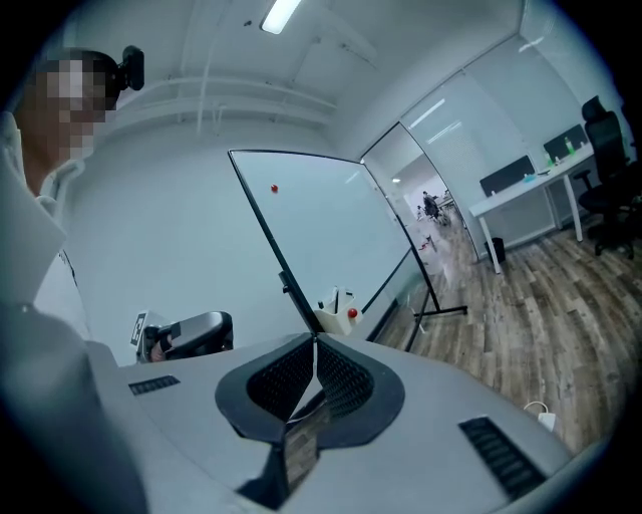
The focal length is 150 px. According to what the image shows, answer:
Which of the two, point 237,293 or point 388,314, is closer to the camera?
point 237,293

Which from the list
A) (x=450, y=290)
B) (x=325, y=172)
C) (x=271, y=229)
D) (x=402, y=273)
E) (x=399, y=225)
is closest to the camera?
(x=271, y=229)

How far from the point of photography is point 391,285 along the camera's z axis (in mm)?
2016

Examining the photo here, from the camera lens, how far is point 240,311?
1.07m

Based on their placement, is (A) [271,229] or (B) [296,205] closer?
(A) [271,229]

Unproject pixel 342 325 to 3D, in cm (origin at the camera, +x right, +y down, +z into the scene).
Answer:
(7.3, 22.4, 45.8)

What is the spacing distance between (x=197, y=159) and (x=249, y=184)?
1.34 m

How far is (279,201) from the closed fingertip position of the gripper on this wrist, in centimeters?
62.1

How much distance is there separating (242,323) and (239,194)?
1186 millimetres

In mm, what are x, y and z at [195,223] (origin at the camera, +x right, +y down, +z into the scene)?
(-1042, -272, 1044)

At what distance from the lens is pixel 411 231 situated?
8.173 ft

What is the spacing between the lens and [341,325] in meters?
0.46

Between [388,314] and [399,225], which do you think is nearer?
[399,225]

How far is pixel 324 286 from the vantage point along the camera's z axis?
0.62 m

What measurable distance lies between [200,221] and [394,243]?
1.61 meters

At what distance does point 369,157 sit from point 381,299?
2436 mm

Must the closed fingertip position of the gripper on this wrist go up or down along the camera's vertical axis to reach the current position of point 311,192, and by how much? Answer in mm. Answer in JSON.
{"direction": "up", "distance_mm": 394}

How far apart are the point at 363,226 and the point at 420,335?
50.58 inches

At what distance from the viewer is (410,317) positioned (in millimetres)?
1652

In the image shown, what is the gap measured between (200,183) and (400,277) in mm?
2710

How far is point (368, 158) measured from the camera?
2.40 metres

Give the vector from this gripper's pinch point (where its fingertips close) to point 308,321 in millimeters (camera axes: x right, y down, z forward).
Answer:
(-34, 183, 410)

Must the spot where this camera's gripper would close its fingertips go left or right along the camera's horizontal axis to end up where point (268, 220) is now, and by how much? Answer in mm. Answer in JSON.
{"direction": "left", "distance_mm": 191}

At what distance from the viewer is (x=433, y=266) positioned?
2.15 metres

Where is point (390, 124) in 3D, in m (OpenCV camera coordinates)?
(1.068, -1.975, 1.739)

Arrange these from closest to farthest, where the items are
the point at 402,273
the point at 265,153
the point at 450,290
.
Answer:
the point at 265,153 → the point at 450,290 → the point at 402,273

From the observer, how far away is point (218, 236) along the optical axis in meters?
1.13
